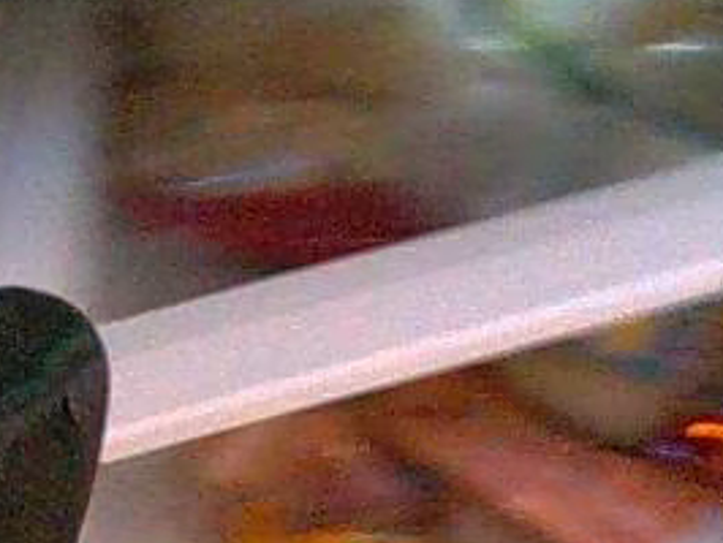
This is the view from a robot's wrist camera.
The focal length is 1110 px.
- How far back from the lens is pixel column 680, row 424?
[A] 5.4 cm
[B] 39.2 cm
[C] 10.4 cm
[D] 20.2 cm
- B
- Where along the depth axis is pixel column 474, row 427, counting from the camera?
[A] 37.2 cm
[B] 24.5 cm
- A
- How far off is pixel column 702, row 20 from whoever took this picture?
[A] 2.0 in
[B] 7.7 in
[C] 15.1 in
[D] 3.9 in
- C
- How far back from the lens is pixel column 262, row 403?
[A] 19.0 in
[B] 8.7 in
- B
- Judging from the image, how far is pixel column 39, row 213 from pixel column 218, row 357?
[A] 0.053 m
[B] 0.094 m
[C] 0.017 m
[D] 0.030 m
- B
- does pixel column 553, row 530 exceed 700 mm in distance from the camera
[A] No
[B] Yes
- A
